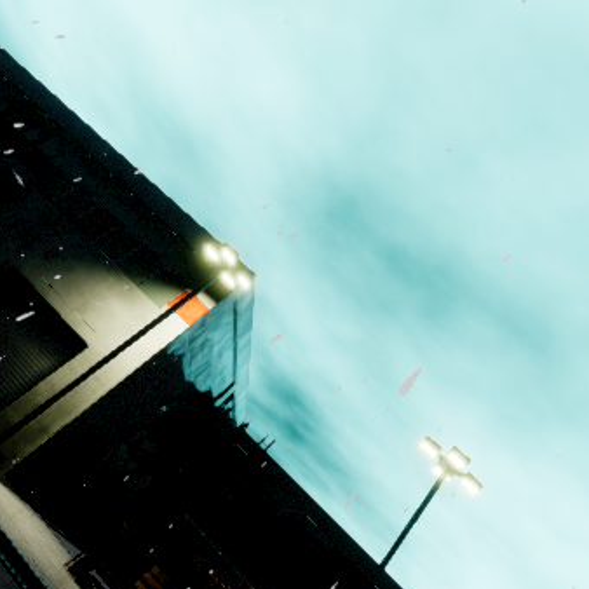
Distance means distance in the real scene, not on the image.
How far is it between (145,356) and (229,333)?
5992mm

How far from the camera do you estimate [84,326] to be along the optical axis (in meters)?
23.8

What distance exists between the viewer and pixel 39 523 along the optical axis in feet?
74.3

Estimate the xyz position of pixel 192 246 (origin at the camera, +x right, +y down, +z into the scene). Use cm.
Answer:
(-431, -238, 2560)

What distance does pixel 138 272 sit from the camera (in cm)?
2526

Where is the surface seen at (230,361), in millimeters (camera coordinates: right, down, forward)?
(-3116, 3158, 31757)

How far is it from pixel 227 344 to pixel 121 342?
6758 millimetres

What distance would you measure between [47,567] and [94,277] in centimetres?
1126

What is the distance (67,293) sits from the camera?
24452 mm

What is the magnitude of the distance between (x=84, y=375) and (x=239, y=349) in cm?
1052

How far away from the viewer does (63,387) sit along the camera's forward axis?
893 inches

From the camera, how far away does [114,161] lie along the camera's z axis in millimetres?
27544

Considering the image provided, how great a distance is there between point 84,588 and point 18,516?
113 inches

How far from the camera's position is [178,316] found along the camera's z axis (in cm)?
2405

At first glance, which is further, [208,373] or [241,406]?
[241,406]

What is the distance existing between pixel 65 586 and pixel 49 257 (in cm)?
1292

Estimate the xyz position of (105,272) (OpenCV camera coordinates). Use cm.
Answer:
(-763, -124, 2500)

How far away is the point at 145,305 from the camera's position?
2442 cm

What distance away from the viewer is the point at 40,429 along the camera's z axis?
21772 millimetres
